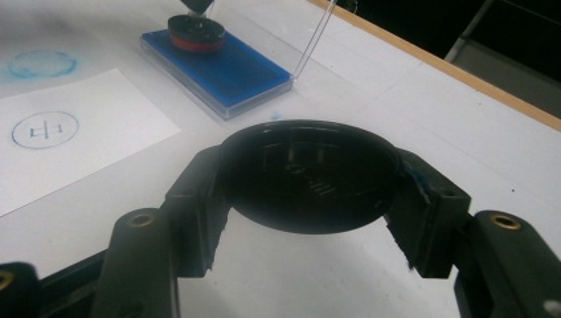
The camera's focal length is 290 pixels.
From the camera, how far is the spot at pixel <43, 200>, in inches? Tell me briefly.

6.7 inches.

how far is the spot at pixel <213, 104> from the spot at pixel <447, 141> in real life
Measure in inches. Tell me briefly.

Roughly 9.1 inches.

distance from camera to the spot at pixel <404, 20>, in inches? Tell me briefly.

62.5 inches from the camera.

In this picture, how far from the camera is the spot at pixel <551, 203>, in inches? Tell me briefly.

10.0 inches from the camera.

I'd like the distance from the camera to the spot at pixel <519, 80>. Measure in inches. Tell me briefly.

It's about 53.5 inches away.

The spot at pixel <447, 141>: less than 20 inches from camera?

Yep.

